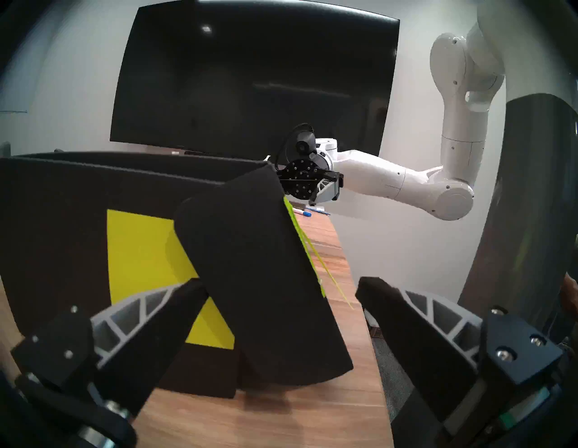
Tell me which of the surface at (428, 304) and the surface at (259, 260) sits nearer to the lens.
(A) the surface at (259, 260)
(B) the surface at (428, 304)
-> B
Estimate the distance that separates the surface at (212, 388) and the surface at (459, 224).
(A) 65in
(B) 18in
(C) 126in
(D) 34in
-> A
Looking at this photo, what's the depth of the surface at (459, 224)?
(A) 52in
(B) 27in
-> A
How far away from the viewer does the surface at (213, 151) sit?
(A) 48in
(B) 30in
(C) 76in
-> A
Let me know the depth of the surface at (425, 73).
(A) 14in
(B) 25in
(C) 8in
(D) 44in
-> D
